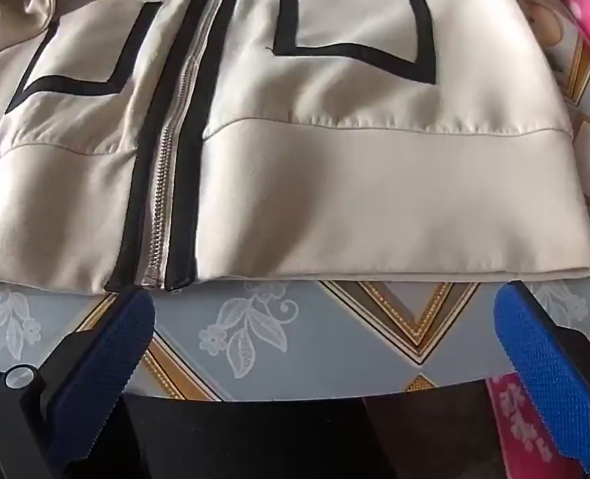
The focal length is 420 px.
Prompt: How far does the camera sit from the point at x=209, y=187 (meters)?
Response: About 0.193 m

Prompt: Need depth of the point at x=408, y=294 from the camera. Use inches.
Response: About 7.0 in

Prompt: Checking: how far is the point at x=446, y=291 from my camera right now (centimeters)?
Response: About 17.7 cm

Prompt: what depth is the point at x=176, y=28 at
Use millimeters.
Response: About 249 mm

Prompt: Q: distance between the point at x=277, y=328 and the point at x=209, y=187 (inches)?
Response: About 2.8 in

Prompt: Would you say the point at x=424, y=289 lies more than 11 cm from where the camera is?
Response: Yes

